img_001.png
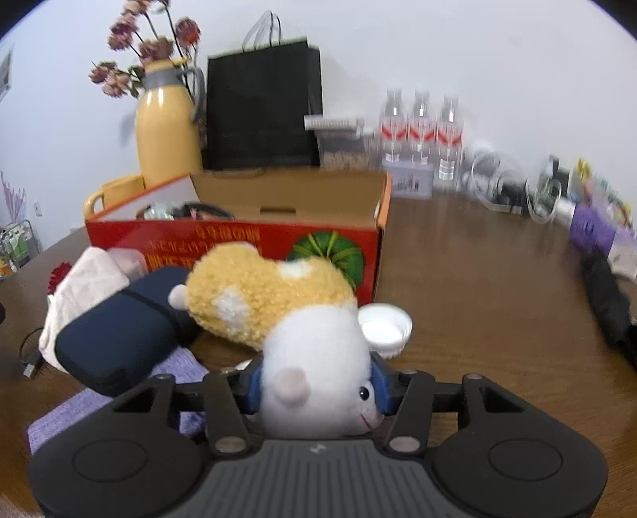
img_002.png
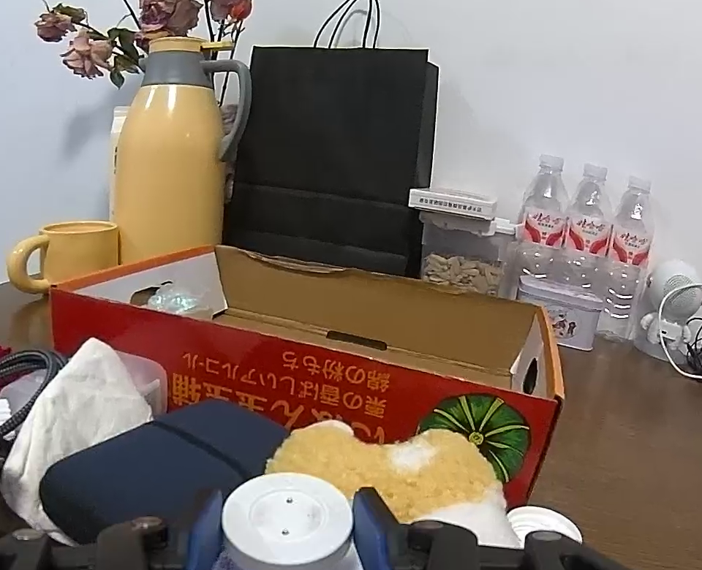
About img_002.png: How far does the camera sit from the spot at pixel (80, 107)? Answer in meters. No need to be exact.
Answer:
0.92 meters.
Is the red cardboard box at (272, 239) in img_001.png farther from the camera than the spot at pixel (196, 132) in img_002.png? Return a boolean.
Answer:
False
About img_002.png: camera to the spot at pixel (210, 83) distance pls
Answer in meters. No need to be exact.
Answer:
0.63 meters.
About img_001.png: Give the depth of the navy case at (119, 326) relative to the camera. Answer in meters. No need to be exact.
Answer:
0.16 meters.
